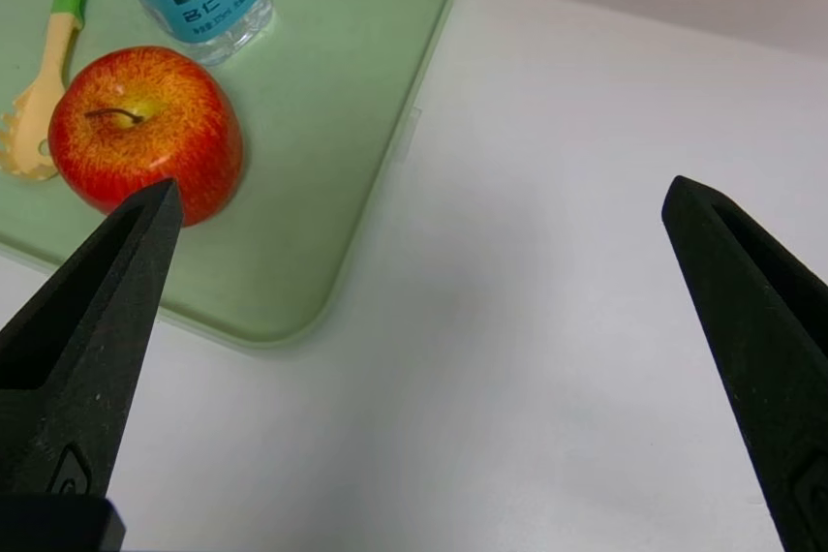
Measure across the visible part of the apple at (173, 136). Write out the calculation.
Real span ≈ 7.8 cm
Edges: (51, 117), (242, 147)
Apparent span = √((242 - 51)² + (147 - 117)²) = 193 px
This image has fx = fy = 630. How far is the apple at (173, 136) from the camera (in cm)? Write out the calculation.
Distance = focal length · real span / apparent span = 630 · 7.8 / 193 = 25.5 cm
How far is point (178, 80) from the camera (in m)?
0.260
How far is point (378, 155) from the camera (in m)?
0.312
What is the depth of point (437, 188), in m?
0.305
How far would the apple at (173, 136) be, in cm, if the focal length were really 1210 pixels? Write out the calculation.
Distance = focal length · real span / apparent span = 1210 · 7.8 / 193 = 48.9 cm
